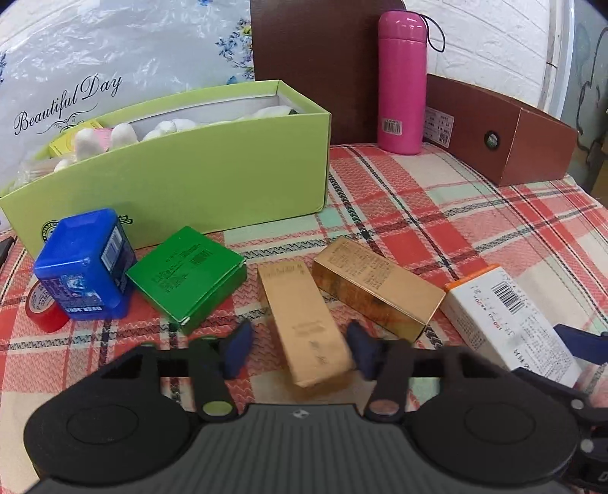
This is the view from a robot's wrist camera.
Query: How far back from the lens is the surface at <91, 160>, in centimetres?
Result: 14.2 centimetres
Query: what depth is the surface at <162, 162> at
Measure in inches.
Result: 6.5 inches
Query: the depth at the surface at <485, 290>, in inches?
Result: 6.3 inches
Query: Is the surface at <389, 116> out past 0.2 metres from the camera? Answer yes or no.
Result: Yes
